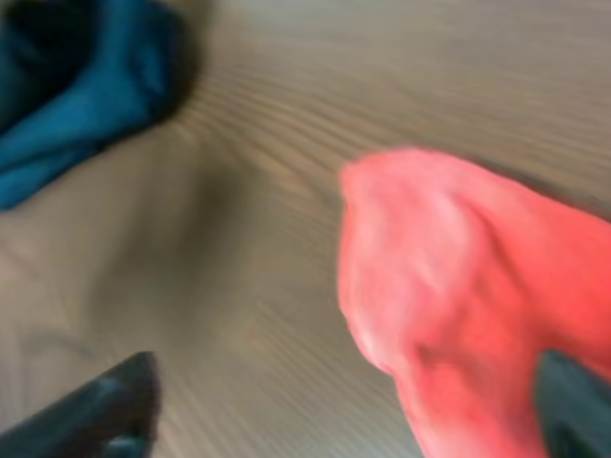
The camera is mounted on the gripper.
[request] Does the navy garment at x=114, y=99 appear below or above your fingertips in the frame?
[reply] above
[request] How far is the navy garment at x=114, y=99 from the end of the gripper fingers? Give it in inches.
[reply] 17.1 inches
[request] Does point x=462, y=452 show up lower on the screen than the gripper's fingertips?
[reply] yes
